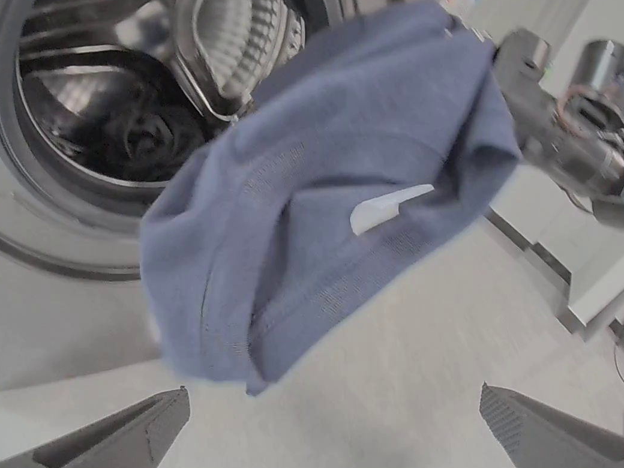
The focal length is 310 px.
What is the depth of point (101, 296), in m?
0.311
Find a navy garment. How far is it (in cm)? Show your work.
Position in the image: (330, 184)
Edges: (255, 112), (392, 281)
Size in the image = √((392 − 255)² + (281 − 112)²) = 218 px
True size ≈ 10.0 cm
Distance from the camera = focal length × true size ÷ size in the image = 310 × 10.0 ÷ 218 = 14.2 cm
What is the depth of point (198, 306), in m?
0.133
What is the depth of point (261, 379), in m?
0.141
